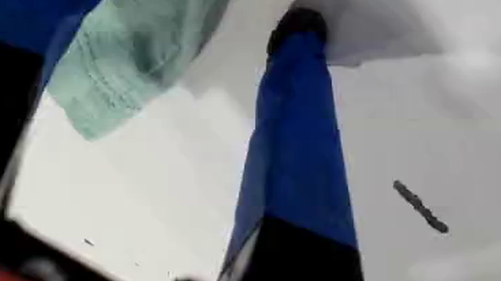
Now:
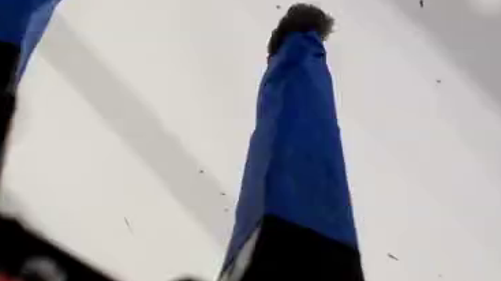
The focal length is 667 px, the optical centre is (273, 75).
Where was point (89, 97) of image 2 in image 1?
out of view
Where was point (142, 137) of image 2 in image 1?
out of view
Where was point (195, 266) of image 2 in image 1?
out of view
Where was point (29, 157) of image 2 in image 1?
out of view
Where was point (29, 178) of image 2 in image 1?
out of view
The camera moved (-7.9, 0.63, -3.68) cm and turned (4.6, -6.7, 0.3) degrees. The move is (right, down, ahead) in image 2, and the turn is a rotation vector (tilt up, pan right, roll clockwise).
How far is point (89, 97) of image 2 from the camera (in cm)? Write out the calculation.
Same point in image 1: out of view, so can't triangulate
Depth by eye: about 29.2 cm
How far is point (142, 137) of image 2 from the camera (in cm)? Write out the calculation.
Same point in image 1: out of view, so can't triangulate
Depth by eye: about 28.9 cm
